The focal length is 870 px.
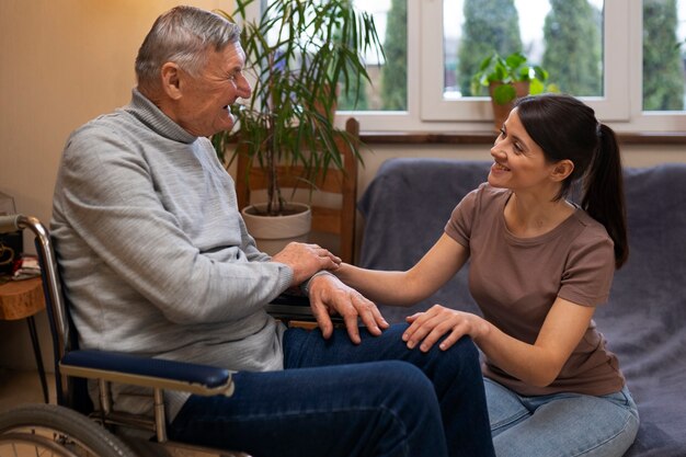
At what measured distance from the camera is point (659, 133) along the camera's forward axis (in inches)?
116

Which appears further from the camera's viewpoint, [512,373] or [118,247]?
[512,373]

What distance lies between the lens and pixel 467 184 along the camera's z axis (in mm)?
2797

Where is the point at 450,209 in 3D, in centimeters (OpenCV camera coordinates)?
(34, -6, 279)

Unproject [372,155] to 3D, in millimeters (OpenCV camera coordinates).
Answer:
(104, -262, 3117)

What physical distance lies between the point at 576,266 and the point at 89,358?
943 millimetres

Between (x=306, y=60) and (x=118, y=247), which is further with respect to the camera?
(x=306, y=60)

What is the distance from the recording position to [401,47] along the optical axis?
3264 millimetres

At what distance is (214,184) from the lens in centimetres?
175

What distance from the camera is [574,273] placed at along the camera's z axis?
1737mm

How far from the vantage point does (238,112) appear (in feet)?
9.15

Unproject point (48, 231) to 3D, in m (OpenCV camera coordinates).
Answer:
(-0.51, 0.01, 1.51)

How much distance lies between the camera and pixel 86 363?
4.48 ft

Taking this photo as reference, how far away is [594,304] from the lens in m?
1.71

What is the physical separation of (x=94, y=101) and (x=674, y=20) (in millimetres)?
2051

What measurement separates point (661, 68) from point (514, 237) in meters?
1.62

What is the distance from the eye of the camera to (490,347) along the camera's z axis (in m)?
1.65

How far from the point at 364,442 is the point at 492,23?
7.06 feet

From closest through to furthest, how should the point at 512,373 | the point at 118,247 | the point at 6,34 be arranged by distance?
the point at 118,247, the point at 512,373, the point at 6,34

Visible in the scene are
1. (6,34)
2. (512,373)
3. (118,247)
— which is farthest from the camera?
(6,34)

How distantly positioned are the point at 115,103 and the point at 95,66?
14 centimetres

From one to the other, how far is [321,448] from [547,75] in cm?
205
